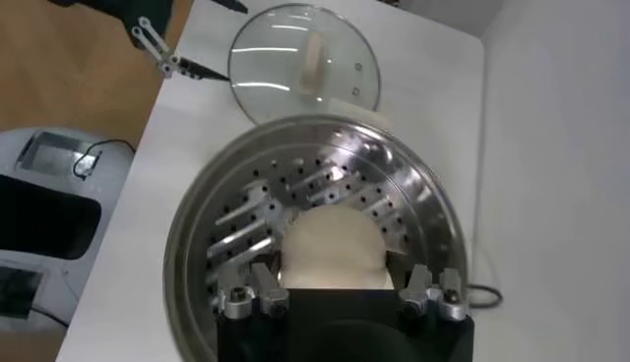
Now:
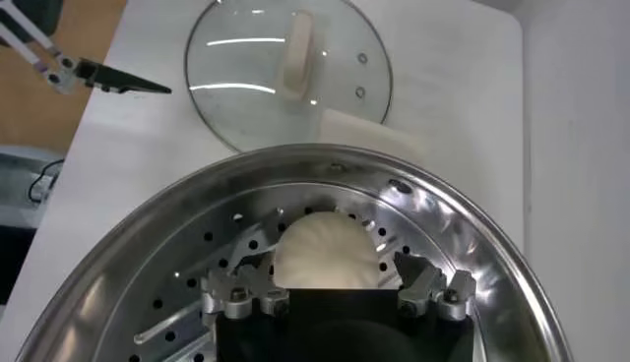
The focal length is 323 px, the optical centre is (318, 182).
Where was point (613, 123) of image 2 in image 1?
[533, 119]
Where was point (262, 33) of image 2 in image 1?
[284, 45]
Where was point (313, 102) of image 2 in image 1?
[319, 99]
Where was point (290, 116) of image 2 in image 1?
[303, 107]
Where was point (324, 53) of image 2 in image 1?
[329, 61]
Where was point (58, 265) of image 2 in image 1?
[138, 202]
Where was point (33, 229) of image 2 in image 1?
[80, 198]
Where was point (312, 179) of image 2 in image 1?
[320, 139]
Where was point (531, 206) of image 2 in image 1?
[481, 182]
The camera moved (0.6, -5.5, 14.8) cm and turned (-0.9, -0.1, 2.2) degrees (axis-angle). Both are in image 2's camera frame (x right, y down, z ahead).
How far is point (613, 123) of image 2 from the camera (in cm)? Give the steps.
Same point in image 1: (533, 119)
Lens distortion: small
Corrected for the turn = (533, 119) rotated by (0.9, 0.1, -2.2) degrees = (532, 105)
Disparity in x = 532 − 613 = -81 px
Pixels from centre = 532 − 318 = 214 px
Depth = (focal length × move right − pixels from centre × move ahead) ÷ disparity = (323 × 0.6 − 214 × 14.8) ÷ (-81) = (193.8 − 3167.2) ÷ (-81) = -2973.4 ÷ (-81) = 36.7 cm
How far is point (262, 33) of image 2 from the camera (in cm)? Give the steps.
Same point in image 1: (284, 45)
Lens distortion: small
Corrected for the turn = (284, 45) rotated by (0.9, 0.1, -2.2) degrees = (279, 40)
Disparity in x = 279 − 262 = 17 px
Pixels from centre = 279 − 318 = -39 px
Depth = (focal length × move right − pixels from centre × move ahead) ÷ disparity = (323 × 0.6 − (-39) × 14.8) ÷ 17 = (193.8 − (-577.2)) ÷ 17 = 771 ÷ 17 = 45.4 cm
